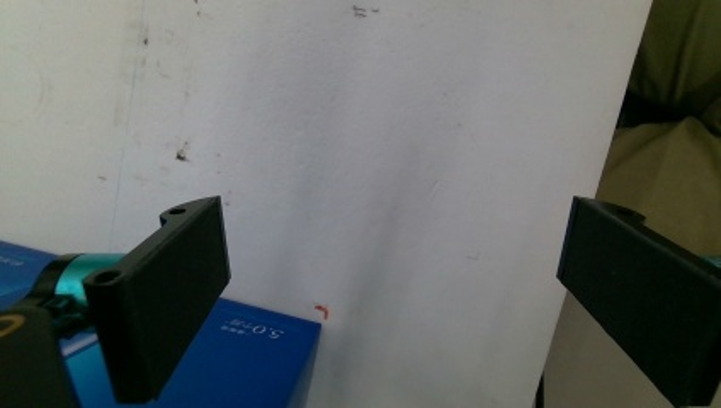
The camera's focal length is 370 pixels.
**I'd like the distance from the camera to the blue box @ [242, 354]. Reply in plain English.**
Looks like 7.6 inches.

